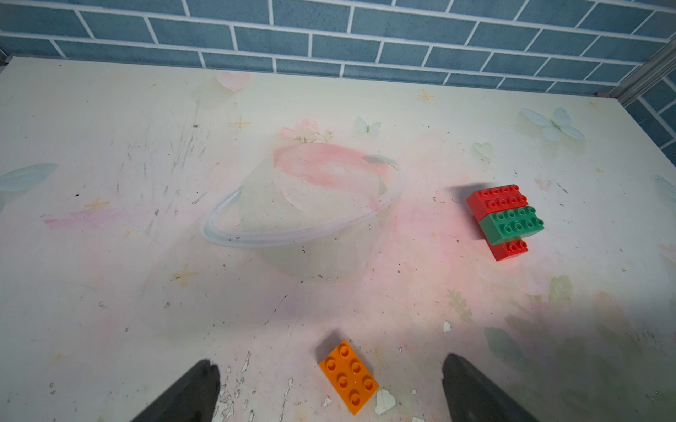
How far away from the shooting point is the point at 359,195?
322 millimetres

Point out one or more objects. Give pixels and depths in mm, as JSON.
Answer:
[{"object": "orange brick", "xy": [349, 376], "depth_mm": 203}]

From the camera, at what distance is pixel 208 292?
9.27 inches

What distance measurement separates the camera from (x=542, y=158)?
41.6cm

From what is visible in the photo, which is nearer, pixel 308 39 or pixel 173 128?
pixel 173 128

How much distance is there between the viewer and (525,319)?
0.275 m

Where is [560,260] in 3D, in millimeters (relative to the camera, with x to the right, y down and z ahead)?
(293, 62, 322)

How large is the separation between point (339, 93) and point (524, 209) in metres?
0.314

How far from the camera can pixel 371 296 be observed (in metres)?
0.259

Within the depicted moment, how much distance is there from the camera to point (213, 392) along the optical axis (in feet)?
0.270

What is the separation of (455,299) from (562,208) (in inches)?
9.51

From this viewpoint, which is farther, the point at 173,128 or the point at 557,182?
the point at 557,182

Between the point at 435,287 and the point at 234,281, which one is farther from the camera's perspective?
the point at 435,287

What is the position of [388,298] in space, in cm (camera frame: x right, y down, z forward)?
(5.6, 9.1, 26.2)

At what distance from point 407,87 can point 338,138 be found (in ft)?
0.623

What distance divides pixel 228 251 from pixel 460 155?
0.360m

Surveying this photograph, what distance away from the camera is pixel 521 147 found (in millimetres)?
421

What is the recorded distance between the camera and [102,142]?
303 millimetres
